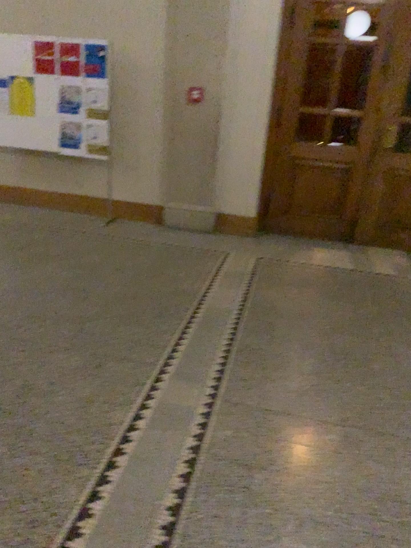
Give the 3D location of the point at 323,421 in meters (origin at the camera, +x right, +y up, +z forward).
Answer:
(0.58, -0.75, 2.22)

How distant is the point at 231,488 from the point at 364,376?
122cm

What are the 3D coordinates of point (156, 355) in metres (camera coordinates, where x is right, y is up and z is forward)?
(-0.29, -0.52, 2.68)

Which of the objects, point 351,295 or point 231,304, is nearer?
point 231,304

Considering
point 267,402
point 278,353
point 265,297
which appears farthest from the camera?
point 265,297

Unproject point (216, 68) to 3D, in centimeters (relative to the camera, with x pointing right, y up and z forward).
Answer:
(12, 211, 480)

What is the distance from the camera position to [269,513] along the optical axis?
1696 millimetres

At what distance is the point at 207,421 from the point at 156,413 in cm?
25

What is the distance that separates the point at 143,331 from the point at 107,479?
124 centimetres

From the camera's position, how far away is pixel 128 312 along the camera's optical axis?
10.4 ft

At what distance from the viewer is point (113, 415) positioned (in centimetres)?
214

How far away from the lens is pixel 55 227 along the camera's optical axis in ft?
16.1

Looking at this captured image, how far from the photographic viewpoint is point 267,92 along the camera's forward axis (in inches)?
191

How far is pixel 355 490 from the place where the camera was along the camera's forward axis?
1833 millimetres

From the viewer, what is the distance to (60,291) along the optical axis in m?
3.41

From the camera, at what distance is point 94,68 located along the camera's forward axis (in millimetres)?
4871

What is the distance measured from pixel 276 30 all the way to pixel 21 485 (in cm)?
458

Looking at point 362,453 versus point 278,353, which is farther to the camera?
point 278,353

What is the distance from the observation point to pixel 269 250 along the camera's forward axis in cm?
488

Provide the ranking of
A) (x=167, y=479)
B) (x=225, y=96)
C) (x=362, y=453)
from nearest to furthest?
1. (x=167, y=479)
2. (x=362, y=453)
3. (x=225, y=96)

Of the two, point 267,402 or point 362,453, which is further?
point 267,402

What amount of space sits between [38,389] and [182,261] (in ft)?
7.32

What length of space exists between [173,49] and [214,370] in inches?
143
